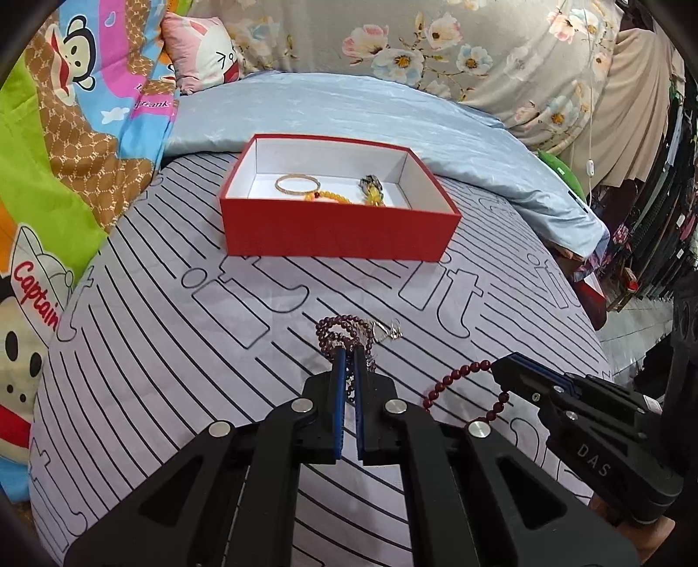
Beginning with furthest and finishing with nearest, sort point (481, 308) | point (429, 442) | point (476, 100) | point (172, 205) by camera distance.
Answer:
point (476, 100) → point (172, 205) → point (481, 308) → point (429, 442)

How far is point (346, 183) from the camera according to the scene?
0.37 meters

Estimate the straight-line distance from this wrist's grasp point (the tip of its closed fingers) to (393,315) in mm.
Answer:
113

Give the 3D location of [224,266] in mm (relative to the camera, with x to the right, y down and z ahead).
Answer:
(-120, -17, 237)

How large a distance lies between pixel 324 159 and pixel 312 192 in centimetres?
6.4

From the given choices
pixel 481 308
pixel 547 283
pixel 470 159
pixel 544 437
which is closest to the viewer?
pixel 544 437

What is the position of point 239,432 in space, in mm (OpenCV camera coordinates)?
(-34, 46, 69)

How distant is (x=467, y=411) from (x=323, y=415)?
0.16m

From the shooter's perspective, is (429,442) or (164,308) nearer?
(429,442)

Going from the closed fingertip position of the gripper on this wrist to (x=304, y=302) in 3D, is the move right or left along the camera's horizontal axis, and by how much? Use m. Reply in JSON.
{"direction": "left", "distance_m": 0.038}

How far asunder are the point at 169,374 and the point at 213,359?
0.130 ft

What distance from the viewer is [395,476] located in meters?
0.15

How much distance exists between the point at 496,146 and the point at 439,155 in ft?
1.52

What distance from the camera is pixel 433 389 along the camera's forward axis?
0.20m

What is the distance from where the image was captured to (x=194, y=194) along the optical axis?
303 millimetres

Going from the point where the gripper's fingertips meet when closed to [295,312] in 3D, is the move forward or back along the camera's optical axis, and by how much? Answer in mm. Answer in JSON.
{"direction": "forward", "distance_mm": 89}

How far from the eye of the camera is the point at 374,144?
0.35 m

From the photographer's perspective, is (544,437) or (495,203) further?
(495,203)

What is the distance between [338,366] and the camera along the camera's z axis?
102 mm

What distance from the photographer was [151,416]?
0.448 ft

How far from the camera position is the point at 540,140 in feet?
3.03

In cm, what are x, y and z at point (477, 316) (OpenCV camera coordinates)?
(13.2, 3.4, 25.1)

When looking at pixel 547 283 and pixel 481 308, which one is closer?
pixel 481 308

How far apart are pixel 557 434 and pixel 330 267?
0.749ft

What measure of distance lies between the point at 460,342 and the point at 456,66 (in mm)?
1225

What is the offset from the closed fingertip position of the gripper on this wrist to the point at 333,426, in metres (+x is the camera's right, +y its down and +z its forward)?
(-0.004, 0.009, -0.057)

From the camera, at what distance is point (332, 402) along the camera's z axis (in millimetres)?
82
